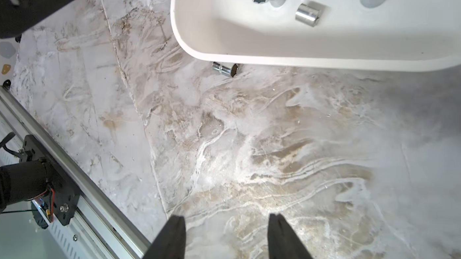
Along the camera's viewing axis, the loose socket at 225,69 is 24.9 cm out.
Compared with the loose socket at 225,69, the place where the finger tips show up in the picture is lower.
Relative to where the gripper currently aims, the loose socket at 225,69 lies 0.4 cm to the left and 0.6 cm up.
